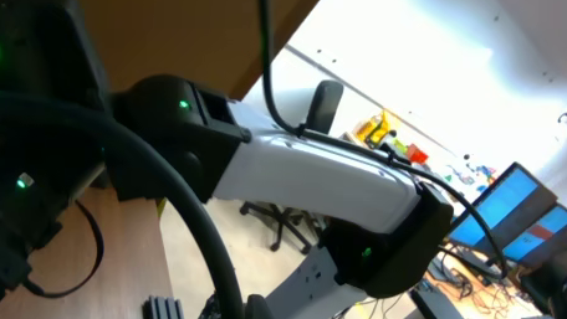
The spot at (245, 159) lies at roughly 10.5 in from the camera.
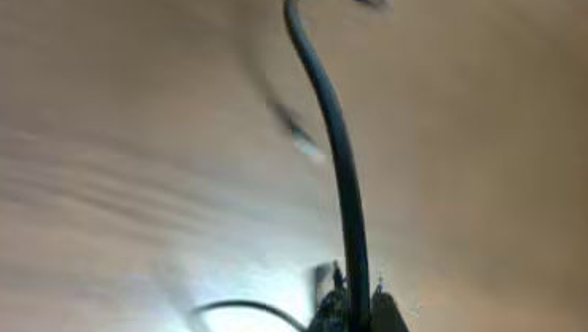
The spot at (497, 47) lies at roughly 18.3 in from the camera.
